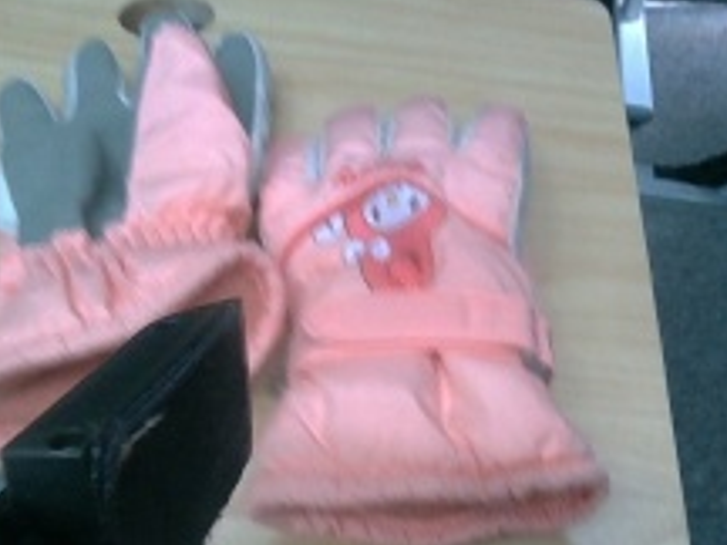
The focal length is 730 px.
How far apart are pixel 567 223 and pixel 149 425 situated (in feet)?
0.873

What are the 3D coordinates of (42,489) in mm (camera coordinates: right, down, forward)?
(-27, 19, 65)

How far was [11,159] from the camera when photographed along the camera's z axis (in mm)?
290

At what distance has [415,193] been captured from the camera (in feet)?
0.809

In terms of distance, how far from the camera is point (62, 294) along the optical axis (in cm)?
22.1

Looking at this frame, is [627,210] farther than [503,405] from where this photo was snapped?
Yes

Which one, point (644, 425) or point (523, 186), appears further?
point (523, 186)

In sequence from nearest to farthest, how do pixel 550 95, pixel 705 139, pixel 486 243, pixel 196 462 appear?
pixel 196 462 → pixel 486 243 → pixel 550 95 → pixel 705 139

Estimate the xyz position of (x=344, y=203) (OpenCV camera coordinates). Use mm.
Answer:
(-6, -24, 259)

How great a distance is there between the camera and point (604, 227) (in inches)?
12.22

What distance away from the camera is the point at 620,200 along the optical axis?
1.059 ft

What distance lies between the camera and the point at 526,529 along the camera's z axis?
0.219 meters

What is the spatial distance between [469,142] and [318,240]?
7.1 cm

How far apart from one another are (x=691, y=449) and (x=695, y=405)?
0.071m

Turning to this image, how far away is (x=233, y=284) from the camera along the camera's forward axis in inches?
9.09

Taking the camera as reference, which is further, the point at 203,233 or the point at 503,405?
the point at 203,233

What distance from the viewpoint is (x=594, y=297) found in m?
0.283

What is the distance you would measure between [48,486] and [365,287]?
6.62 inches

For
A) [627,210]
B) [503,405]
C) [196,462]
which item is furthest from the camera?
[627,210]

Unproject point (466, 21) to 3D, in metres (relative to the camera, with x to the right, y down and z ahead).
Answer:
(0.060, -0.145, 0.426)

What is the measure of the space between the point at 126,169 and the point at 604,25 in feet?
0.959

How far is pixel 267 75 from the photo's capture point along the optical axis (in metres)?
0.344
